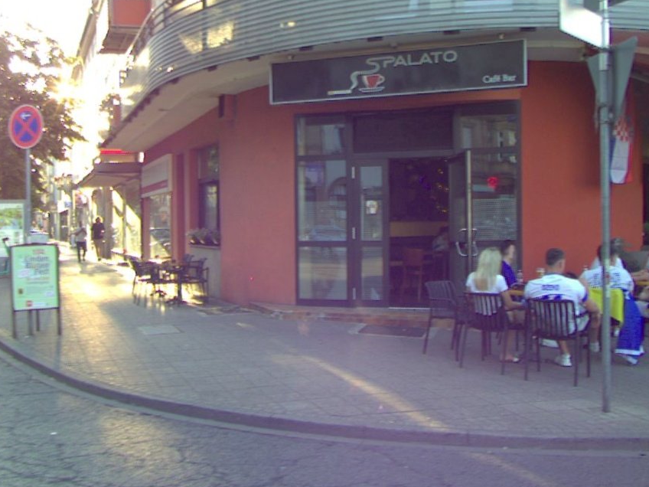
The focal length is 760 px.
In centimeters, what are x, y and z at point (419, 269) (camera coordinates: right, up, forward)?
(160, -44, 1370)

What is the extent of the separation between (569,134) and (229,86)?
5.43 metres

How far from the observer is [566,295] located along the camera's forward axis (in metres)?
7.71

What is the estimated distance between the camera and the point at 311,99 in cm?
1207

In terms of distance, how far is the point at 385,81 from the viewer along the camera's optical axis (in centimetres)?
1063

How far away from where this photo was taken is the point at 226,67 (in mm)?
11899

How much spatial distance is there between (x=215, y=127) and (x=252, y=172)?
2.32 m

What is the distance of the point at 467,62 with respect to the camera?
34.2ft

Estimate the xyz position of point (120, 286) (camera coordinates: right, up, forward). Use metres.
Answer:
(-4.74, -0.97, 17.19)

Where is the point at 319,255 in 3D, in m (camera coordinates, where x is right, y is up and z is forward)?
(-0.12, -0.19, 12.98)

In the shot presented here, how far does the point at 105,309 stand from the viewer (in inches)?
498

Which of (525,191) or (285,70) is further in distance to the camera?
(525,191)

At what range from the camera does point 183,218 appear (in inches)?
728

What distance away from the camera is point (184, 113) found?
16188 millimetres

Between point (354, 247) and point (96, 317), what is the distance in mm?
4201

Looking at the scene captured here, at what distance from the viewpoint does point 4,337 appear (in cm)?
999

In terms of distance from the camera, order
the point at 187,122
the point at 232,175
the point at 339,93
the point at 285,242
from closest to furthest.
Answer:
the point at 339,93 → the point at 285,242 → the point at 232,175 → the point at 187,122

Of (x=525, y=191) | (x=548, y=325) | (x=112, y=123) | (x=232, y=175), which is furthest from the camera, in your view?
(x=112, y=123)

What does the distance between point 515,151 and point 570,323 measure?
438 centimetres

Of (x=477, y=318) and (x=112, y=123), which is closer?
(x=477, y=318)

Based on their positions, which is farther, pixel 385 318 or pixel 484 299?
pixel 385 318

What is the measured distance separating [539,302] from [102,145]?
18350 millimetres

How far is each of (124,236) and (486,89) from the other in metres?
20.4
